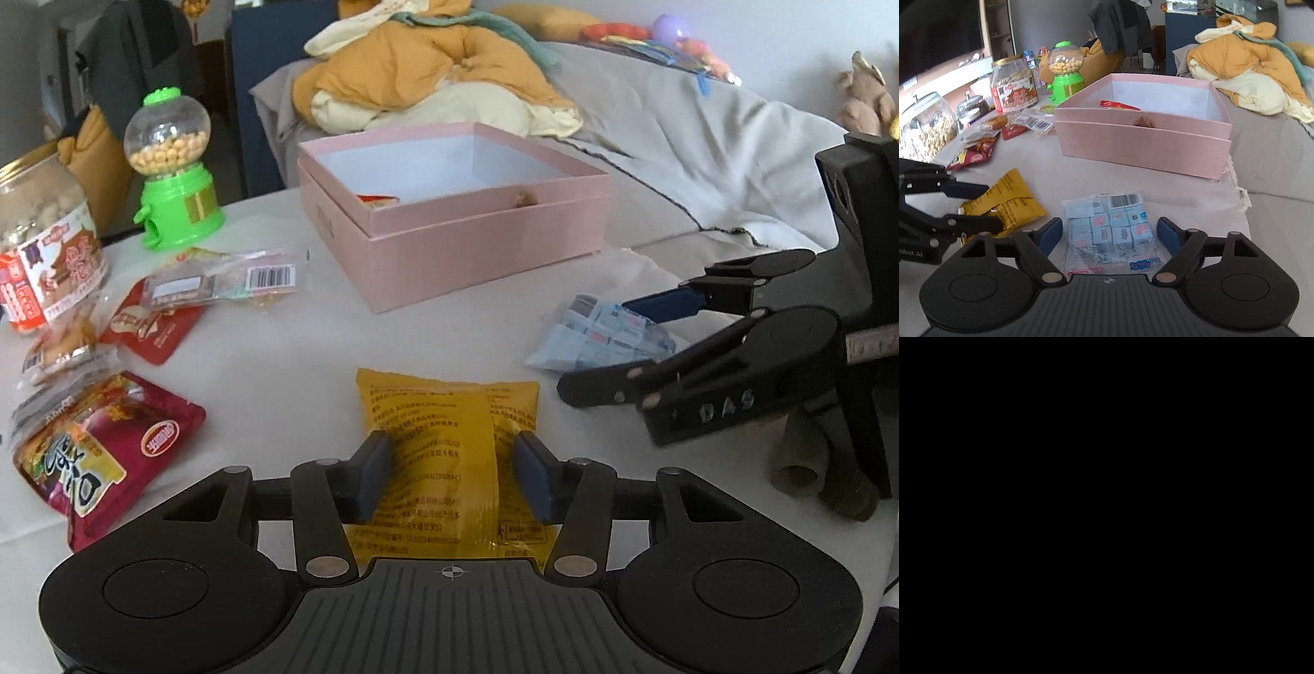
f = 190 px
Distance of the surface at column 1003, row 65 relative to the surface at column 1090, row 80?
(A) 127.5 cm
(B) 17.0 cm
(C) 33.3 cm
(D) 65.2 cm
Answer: (A) 127.5 cm
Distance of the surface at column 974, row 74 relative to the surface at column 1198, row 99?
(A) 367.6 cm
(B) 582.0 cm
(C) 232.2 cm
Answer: (C) 232.2 cm
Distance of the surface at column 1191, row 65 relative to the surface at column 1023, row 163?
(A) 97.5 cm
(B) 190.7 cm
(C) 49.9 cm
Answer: (A) 97.5 cm
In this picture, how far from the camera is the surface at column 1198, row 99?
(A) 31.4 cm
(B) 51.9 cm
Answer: (A) 31.4 cm
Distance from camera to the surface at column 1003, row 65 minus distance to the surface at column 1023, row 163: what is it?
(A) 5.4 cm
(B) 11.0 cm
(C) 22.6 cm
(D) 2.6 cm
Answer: (B) 11.0 cm
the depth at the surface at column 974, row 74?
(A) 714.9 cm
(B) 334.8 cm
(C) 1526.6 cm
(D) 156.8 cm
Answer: (D) 156.8 cm
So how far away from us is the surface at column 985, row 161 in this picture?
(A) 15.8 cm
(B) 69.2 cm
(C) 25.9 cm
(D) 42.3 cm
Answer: (C) 25.9 cm
